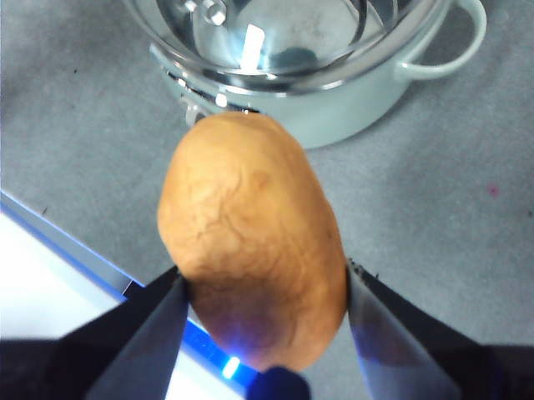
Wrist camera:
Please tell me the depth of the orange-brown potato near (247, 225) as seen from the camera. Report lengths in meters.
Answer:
0.102 meters
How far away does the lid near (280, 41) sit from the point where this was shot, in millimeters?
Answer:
362 millimeters
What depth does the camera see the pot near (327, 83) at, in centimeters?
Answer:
24.7 centimeters
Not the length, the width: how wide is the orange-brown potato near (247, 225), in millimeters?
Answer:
50 millimeters
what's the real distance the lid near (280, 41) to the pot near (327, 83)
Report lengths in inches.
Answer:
5.6 inches
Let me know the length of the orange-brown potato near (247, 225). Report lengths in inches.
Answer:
3.2 inches
